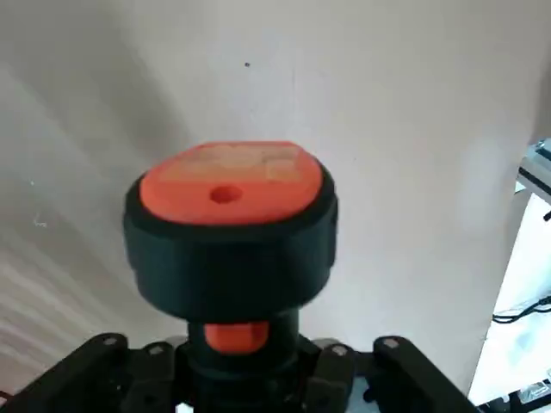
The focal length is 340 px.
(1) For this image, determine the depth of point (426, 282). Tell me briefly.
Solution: Point (426, 282) sits about 19.4 inches away.
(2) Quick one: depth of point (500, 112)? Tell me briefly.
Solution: 13.0 inches from the camera.
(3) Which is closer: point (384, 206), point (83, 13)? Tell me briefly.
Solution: Going with point (83, 13).
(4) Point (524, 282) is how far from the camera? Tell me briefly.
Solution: Point (524, 282) sits about 22.8 inches away.
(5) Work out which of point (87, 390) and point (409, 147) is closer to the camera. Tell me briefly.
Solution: The closer one is point (87, 390).
